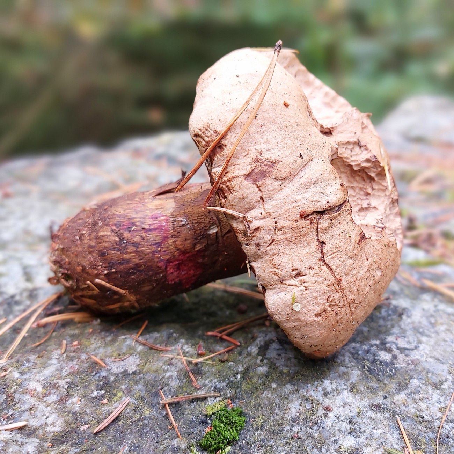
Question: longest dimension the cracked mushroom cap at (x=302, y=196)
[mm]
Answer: 85

